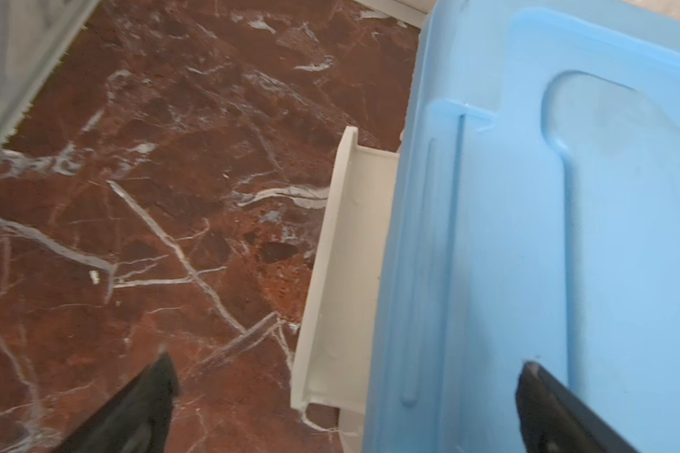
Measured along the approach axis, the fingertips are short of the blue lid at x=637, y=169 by 2.3 inches.
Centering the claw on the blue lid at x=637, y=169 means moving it 4.3 inches to the right and 1.1 inches up.
